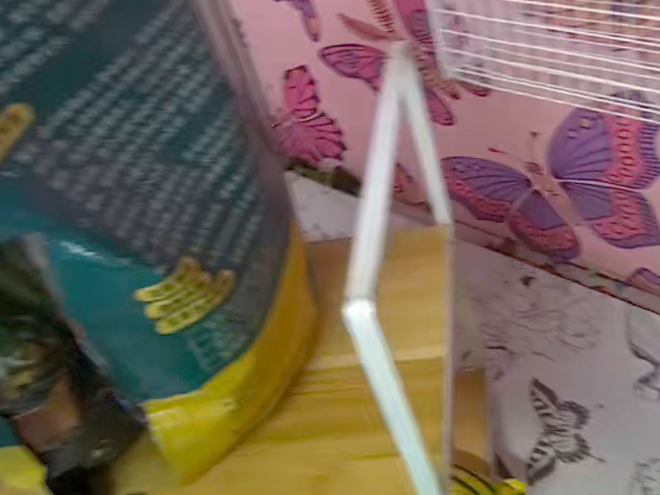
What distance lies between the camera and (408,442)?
31.1cm

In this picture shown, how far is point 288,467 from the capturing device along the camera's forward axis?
0.403 m

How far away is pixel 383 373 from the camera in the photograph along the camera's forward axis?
276 mm

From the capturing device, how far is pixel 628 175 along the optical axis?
58.2 centimetres

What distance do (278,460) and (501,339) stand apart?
32.7cm

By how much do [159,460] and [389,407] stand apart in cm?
19.9

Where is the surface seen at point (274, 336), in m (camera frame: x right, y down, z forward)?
(-0.027, 0.045, 0.387)

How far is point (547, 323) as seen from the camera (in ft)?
2.143

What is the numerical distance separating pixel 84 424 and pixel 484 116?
1.507ft

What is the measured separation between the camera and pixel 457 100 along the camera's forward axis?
680 millimetres

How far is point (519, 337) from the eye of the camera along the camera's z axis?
653mm

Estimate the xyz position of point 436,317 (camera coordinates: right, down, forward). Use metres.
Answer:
(0.075, 0.042, 0.437)

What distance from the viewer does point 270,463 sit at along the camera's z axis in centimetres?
41.1

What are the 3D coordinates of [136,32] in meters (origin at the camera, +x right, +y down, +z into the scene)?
(-0.084, -0.092, 0.302)

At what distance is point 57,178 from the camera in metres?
0.277

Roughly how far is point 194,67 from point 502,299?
469 millimetres
